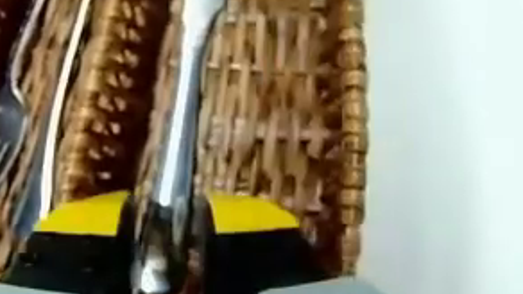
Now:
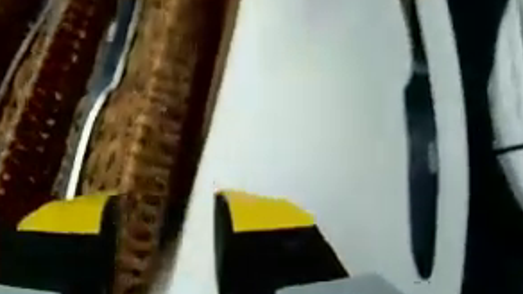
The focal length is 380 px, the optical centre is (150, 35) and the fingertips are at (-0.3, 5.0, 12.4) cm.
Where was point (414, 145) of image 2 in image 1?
out of view
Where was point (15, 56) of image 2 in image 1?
out of view
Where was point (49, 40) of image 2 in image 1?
out of view
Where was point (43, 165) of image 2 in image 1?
[123, 131]
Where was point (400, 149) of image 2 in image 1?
out of view
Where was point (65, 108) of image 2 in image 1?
[149, 41]
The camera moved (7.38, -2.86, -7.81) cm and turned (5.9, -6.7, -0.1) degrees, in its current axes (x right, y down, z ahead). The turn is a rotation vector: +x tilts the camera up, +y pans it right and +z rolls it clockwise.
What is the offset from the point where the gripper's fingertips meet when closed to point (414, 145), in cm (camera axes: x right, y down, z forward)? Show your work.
In image 1: out of view, so can't triangulate
Estimated depth ≈ 15.4 cm
Right of the camera ≈ 13.5 cm
Down from the camera ≈ 5.7 cm
From the fingertips = (right, down, depth) - fingertips = (13.5, 5.7, 15.4) - (-0.3, 5.0, 12.4) = (13.8, 0.7, 3.0) cm
Between the fingers? no
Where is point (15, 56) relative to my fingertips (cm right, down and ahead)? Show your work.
In image 1: out of view, so can't triangulate
Estimated depth ≈ 29.6 cm
Right of the camera ≈ -11.0 cm
Down from the camera ≈ 1.7 cm
From the fingertips = (right, down, depth) - fingertips = (-11.0, 1.7, 29.6) - (-0.3, 5.0, 12.4) = (-10.7, -3.3, 17.2) cm
Between the fingers? no
